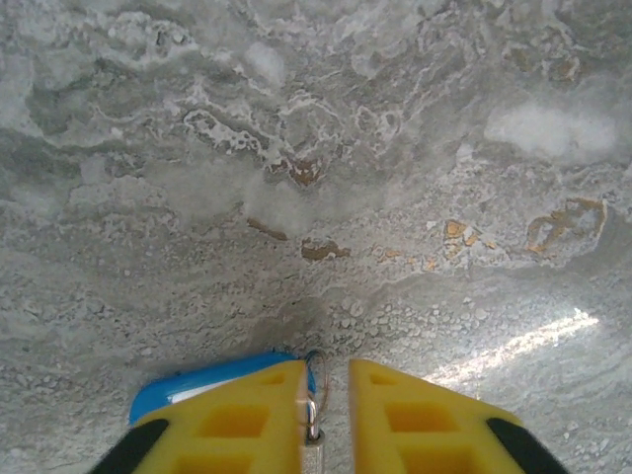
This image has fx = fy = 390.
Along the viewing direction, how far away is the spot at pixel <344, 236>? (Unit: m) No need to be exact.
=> 0.10 m
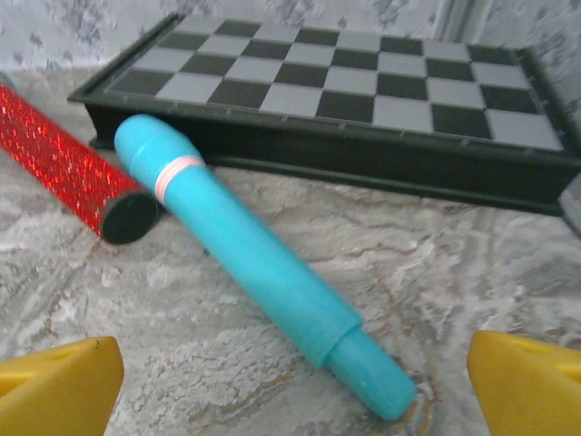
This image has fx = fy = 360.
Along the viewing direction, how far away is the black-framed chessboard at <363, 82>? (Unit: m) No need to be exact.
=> 0.28 m
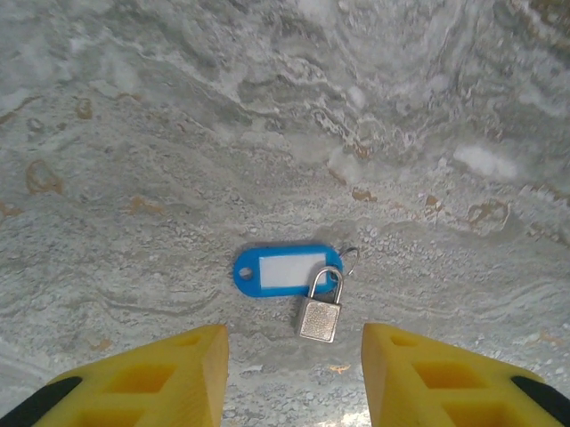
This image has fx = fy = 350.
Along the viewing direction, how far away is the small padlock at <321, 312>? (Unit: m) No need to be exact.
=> 0.15 m
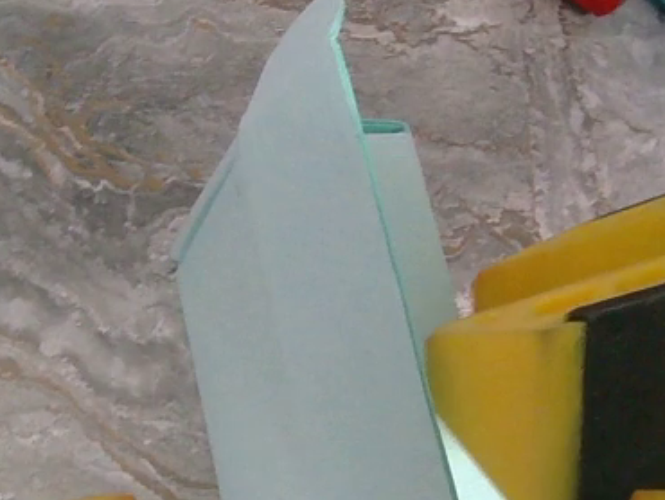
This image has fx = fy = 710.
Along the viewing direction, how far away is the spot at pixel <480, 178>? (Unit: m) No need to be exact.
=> 0.31 m
